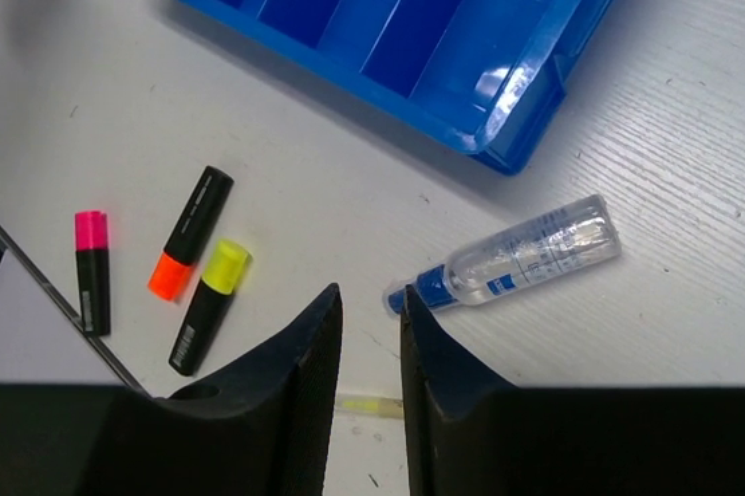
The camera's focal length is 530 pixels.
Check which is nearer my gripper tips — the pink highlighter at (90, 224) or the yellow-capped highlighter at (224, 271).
yellow-capped highlighter
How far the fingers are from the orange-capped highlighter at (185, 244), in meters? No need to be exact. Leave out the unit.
0.28
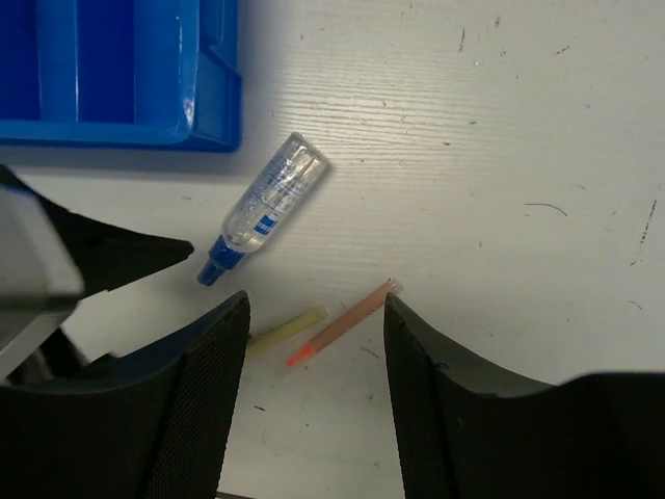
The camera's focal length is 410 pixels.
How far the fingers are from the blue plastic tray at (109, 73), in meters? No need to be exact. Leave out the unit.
0.24
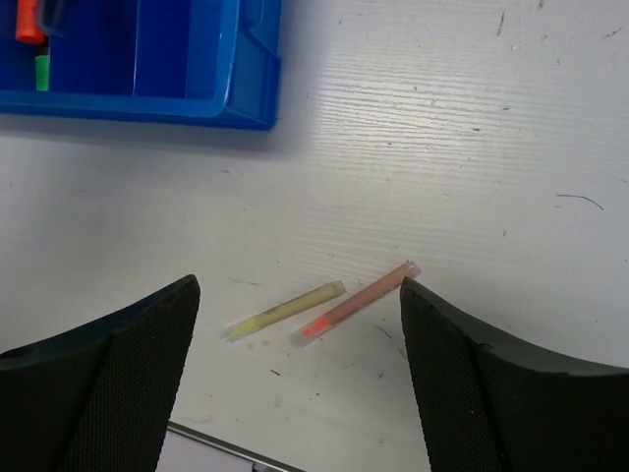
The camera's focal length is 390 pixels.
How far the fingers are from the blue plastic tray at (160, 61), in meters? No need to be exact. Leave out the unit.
0.24
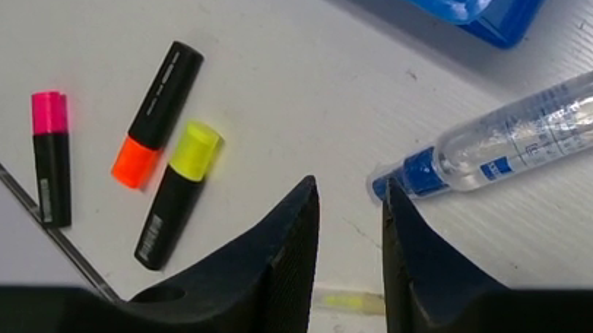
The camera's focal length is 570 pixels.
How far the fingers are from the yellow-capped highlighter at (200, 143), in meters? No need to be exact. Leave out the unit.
0.24
